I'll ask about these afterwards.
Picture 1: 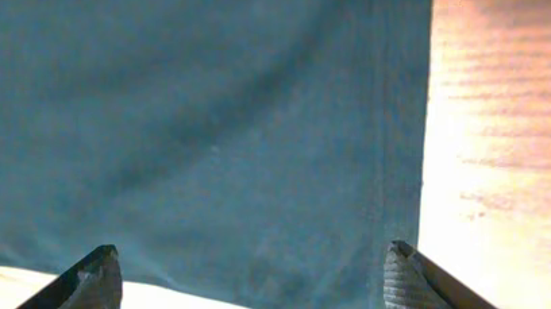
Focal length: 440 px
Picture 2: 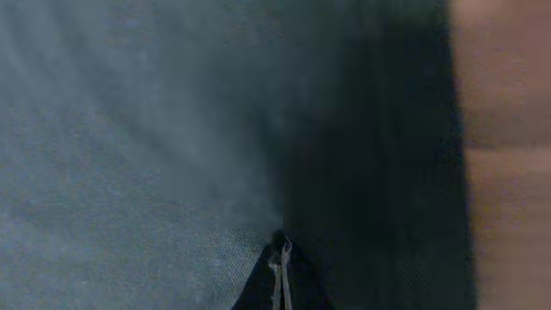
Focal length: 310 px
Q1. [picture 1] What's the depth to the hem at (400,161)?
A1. 17.8 centimeters

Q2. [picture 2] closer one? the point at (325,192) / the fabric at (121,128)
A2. The point at (325,192)

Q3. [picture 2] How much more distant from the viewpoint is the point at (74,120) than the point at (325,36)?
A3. 3.6 centimeters

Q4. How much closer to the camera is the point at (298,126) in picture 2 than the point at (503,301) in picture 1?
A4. 10.7 centimeters

